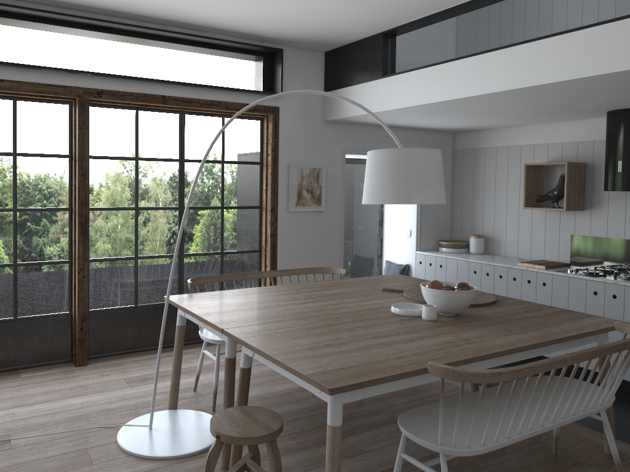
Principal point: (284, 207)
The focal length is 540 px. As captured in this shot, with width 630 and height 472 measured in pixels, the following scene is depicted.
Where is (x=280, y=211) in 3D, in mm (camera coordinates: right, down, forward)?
(-27, 47, 5320)

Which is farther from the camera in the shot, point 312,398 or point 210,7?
point 210,7

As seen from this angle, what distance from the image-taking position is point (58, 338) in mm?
4454

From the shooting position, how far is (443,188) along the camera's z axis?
286cm

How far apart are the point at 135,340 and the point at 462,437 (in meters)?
3.27

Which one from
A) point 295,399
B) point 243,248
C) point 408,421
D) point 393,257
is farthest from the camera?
point 393,257

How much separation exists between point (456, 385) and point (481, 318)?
1.25 meters

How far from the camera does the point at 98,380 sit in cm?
410

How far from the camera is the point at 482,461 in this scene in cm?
295

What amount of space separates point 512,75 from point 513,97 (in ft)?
1.19

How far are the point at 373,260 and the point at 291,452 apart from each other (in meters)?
3.91

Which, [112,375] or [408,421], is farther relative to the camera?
[112,375]

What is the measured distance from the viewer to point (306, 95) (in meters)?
5.42

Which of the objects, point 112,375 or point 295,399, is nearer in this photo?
point 295,399

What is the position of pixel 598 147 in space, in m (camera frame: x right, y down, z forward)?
(2.92, -0.55, 5.04)

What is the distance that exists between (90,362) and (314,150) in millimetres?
2846

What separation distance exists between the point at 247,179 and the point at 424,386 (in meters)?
2.46

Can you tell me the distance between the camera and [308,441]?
3.16 m

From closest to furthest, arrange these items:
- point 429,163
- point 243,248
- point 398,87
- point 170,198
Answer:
point 429,163, point 398,87, point 170,198, point 243,248

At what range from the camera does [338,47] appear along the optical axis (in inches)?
209

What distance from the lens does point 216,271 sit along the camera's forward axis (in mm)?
5151

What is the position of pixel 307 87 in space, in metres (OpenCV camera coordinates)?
(0.23, -1.19, 5.42)

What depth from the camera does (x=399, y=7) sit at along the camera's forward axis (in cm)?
412
